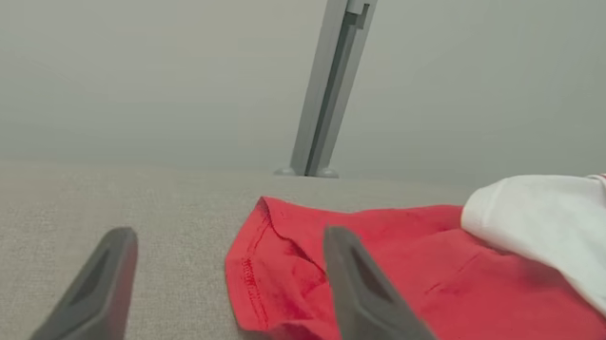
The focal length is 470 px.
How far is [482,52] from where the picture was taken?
749 millimetres

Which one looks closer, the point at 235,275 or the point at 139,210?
the point at 235,275

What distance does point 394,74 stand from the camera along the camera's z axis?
73.1 cm

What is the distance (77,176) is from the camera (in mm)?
360

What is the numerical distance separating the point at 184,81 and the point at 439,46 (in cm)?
38.0

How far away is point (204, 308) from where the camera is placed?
0.254 meters

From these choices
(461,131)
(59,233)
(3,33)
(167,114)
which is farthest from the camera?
(461,131)

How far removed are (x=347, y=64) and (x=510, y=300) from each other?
1.617 ft

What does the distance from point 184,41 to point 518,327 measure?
51.2 cm

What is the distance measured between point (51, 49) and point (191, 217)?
38.0cm

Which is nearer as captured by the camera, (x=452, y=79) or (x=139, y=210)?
(x=139, y=210)

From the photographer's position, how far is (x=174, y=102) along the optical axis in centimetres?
64.3

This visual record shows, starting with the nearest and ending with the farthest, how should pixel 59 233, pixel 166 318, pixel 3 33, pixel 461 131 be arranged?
pixel 166 318 < pixel 59 233 < pixel 3 33 < pixel 461 131

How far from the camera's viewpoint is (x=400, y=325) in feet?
0.258

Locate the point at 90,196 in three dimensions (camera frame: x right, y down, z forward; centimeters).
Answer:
(-16.1, 2.0, 33.7)

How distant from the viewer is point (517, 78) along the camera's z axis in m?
0.785

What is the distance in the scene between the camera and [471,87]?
30.42 inches

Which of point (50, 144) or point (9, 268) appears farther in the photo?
point (50, 144)

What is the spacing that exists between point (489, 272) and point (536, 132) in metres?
0.643

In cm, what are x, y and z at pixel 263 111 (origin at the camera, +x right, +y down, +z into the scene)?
(-5.9, -8.5, 69.0)

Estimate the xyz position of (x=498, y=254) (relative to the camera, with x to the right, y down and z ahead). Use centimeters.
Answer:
(11.6, 5.1, 29.9)

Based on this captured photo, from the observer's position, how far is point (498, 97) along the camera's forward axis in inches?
31.26

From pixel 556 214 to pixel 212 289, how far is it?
213 millimetres
